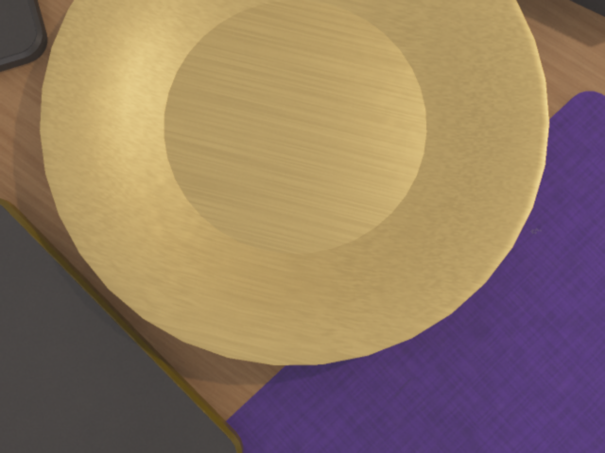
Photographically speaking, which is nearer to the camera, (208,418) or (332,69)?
(208,418)

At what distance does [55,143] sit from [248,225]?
3.25 inches

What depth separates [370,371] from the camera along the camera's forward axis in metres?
0.21

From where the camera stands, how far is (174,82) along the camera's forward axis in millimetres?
228

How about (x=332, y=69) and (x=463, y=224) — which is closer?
(x=463, y=224)

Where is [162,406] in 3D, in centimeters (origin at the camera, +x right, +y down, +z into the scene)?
(-5.6, 7.2, 20.5)

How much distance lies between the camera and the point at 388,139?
224 millimetres

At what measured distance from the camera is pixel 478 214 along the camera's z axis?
20.6 cm

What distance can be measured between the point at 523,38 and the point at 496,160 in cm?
5.1

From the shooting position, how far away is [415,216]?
8.51 inches

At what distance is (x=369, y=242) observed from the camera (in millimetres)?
217

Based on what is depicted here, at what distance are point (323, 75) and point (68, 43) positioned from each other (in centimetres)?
10.6

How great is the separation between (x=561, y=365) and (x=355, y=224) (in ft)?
0.34

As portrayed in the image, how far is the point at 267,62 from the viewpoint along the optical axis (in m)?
0.23

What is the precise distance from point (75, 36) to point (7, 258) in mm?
96

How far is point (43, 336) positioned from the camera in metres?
0.21

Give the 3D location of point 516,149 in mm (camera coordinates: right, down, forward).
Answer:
(86, -31, 206)

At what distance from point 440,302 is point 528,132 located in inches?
3.03

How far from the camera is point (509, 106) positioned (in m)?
0.21

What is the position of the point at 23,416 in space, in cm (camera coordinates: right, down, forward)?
(-11.1, 7.6, 20.5)
